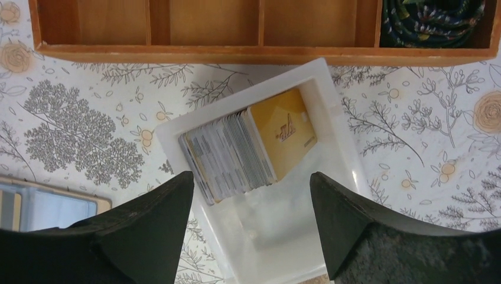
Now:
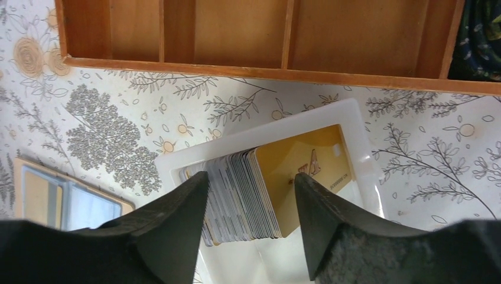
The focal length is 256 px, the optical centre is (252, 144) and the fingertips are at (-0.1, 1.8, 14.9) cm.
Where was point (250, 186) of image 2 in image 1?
[245, 142]
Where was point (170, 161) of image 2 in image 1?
[168, 128]
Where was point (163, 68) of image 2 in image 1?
[149, 52]
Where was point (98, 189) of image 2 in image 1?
[66, 190]
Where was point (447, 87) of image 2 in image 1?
[380, 53]
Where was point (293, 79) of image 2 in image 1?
[269, 55]
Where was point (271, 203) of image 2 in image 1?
[266, 153]
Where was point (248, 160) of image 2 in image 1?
[242, 118]
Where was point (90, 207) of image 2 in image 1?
[58, 210]
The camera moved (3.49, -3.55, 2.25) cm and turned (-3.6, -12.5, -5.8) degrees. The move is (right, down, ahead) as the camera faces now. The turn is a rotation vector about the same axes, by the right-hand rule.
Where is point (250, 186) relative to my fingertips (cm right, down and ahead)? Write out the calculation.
Same point in image 1: (245, 142)
Lens distortion: small
With the camera's turn undone = (245, 142) rotated by (3.6, 12.5, 5.8) degrees = (303, 128)
Parallax in y = 128 − 186 = -58 px
Pixels from centre = 128 − 144 = -16 px
Depth = (focal length × move down − pixels from centre × move ahead) / parallax = (256 × (-3.55) − (-16) × 2.25) / (-58) = (-908.8 − (-36)) / (-58) = -872.8 / (-58) = 15.0 cm
Right of the camera = (x − centre x) × depth / focal length = (250 − 252) × 15.0 / 256 = -0.1 cm
Down from the camera = (y − centre y) × depth / focal length = (186 − 144) × 15.0 / 256 = 2.5 cm
Offset = (right, down, depth) − fingertips = (-0.1, 2.5, 15.0) − (-0.1, 1.8, 14.9) = (0.0, 0.7, 0.1) cm
Would the fingertips close on that exact spot? yes
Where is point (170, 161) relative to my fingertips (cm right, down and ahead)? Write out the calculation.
Same point in image 1: (168, 128)
Lens distortion: small
With the camera's turn undone = (168, 128) rotated by (3.6, 12.5, 5.8) degrees = (229, 107)
Parallax in x = 229 − 170 = 59 px
Pixels from centre = 229 − 252 = -23 px
Depth = (focal length × move right − pixels from centre × move ahead) / parallax = (256 × 3.49 − (-23) × 2.25) / 59 = (893.44 − (-51.75)) / 59 = 945.19 / 59 = 16.0 cm
Right of the camera = (x − centre x) × depth / focal length = (170 − 252) × 16.0 / 256 = -5.1 cm
Down from the camera = (y − centre y) × depth / focal length = (161 − 144) × 16.0 / 256 = 1.1 cm
Offset = (right, down, depth) − fingertips = (-5.1, 1.1, 16.0) − (-0.1, 1.8, 14.9) = (-5.0, -0.7, 1.1) cm
Would the fingertips close on that exact spot? no
